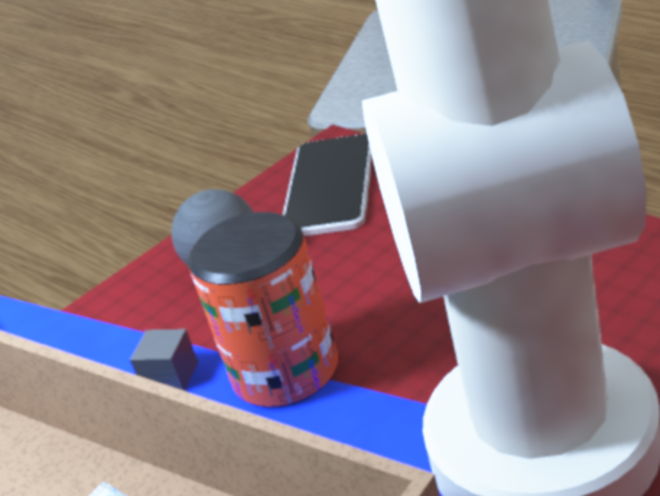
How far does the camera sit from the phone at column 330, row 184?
I'd say 0.948 meters.
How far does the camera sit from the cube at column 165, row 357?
I'd say 0.762 meters.
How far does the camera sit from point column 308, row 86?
I'd say 2.845 meters.
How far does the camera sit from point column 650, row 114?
I'd say 2.368 meters.
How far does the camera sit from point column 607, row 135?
I'd say 0.498 meters.
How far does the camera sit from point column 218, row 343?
I'd say 0.729 meters.
